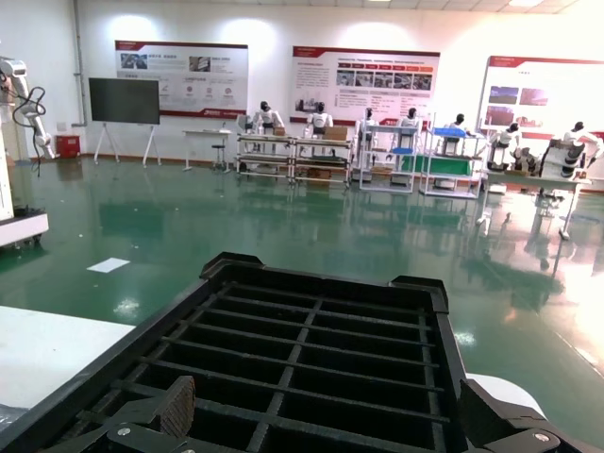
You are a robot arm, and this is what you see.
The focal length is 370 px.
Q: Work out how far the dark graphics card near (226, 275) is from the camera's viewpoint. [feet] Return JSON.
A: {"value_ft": null}
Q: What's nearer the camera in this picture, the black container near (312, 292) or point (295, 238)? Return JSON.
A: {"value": "black container near (312, 292)"}
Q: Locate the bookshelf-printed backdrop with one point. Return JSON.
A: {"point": null}
